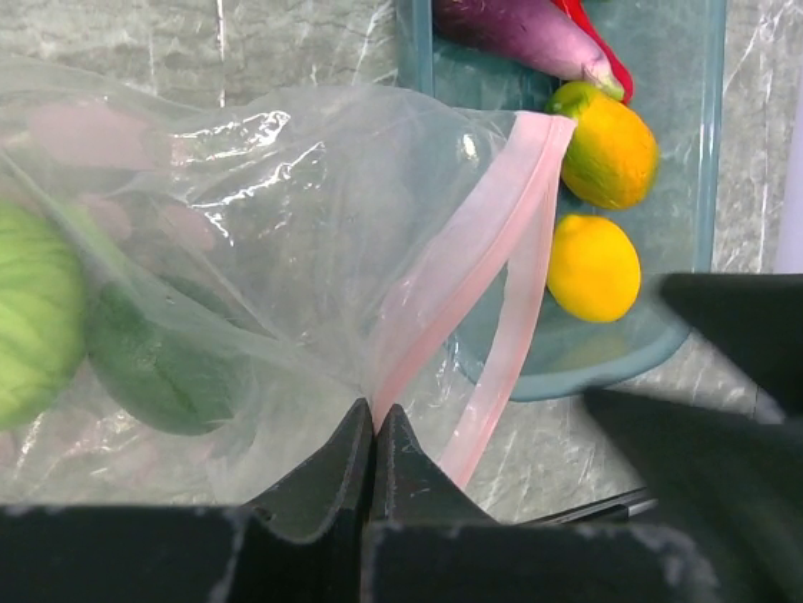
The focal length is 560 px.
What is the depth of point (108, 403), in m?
0.30
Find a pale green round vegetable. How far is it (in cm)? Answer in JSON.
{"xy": [16, 285], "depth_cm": 21.4}
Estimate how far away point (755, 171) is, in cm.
57.2
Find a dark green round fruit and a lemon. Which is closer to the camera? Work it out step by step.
Dark green round fruit: at (182, 387), depth: about 29.7 cm
Lemon: at (596, 272), depth: about 40.3 cm
Compare the depths: 29.7 < 40.3
Answer: dark green round fruit
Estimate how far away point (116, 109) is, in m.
0.28
